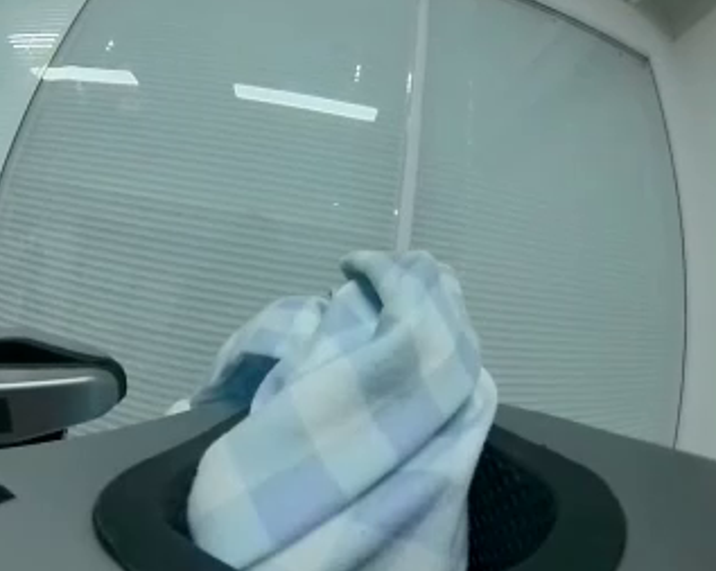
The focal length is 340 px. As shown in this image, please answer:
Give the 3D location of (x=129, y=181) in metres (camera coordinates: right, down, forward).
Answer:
(-0.546, -0.230, 0.696)

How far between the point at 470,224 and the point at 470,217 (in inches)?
0.70

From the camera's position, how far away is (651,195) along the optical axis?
3.115 feet

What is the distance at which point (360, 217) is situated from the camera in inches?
30.87

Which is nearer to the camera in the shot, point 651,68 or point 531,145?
point 531,145

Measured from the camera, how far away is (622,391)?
880 mm

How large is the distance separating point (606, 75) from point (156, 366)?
170.3cm

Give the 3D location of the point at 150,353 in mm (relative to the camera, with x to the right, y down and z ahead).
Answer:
(-458, 163, 699)

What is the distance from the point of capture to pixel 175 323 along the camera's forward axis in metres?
0.710

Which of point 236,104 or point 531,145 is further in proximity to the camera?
point 531,145

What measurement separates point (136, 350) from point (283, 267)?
38.5cm

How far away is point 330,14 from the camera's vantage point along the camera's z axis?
0.797 m

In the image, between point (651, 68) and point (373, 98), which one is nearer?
point (373, 98)

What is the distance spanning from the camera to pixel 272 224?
75.4 cm

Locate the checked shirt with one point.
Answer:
[344, 481]

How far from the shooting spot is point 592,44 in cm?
96.2

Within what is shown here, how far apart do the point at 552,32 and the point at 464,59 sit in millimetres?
466

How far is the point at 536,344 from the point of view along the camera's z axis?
2.740 feet
